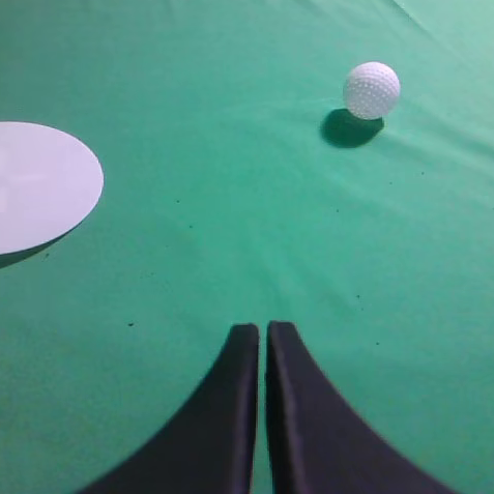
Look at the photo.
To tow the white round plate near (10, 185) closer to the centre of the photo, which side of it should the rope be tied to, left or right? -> right
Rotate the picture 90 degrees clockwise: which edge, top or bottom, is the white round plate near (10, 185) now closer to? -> top
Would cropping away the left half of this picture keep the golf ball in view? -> yes
